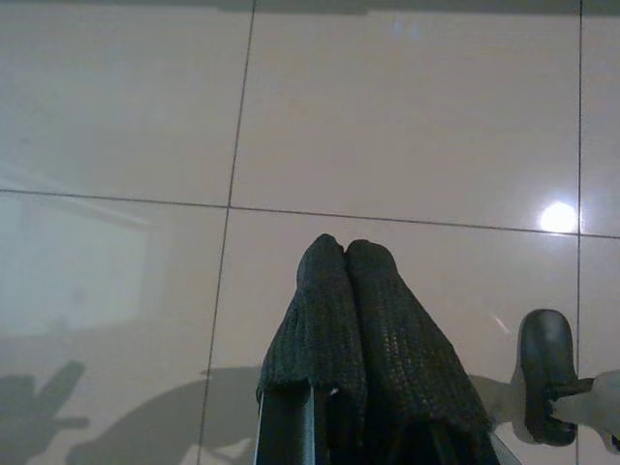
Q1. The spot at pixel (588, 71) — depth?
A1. 64.7cm, roughly.

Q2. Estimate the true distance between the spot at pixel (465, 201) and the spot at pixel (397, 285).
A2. That's roughly 61.4cm.

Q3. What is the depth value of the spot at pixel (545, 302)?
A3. Roughly 61.5cm from the viewpoint.

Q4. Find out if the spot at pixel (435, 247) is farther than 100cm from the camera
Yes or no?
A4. No.

